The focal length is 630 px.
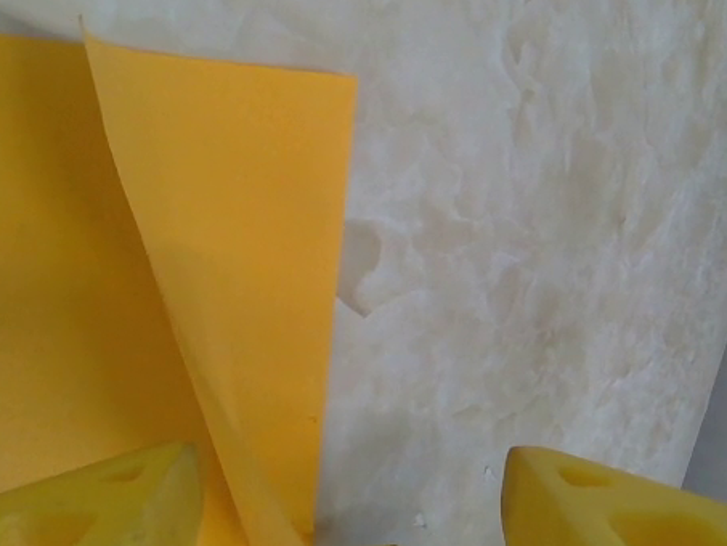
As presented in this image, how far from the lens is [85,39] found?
116 mm

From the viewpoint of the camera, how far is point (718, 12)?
0.39 meters

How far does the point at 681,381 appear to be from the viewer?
0.53 metres

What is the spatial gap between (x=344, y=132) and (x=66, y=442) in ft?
0.34

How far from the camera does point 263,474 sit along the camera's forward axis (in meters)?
0.18

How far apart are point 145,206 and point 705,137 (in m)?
0.41

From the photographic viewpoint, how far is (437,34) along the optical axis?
0.19 m

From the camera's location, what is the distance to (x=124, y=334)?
13.7cm

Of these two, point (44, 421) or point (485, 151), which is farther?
point (485, 151)

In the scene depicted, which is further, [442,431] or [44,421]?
[442,431]

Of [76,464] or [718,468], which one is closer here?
[76,464]

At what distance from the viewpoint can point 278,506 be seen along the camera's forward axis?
0.605 ft

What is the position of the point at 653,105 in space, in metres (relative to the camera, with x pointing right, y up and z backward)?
(0.158, 0.091, -0.342)

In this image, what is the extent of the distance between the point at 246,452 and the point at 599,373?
0.26 meters

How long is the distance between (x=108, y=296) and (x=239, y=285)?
1.37 inches

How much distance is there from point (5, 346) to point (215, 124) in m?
0.06

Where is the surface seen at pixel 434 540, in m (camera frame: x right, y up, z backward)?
(0.030, -0.112, -0.271)

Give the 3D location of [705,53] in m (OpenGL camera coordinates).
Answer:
(0.212, 0.136, -0.388)

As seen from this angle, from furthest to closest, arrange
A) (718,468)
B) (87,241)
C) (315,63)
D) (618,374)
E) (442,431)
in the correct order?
(718,468) > (618,374) > (442,431) > (315,63) > (87,241)

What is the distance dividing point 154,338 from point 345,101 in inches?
3.13

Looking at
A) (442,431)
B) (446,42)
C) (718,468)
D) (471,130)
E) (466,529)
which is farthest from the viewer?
(718,468)

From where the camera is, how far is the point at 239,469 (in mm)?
170

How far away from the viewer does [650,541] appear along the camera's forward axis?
7.5 centimetres
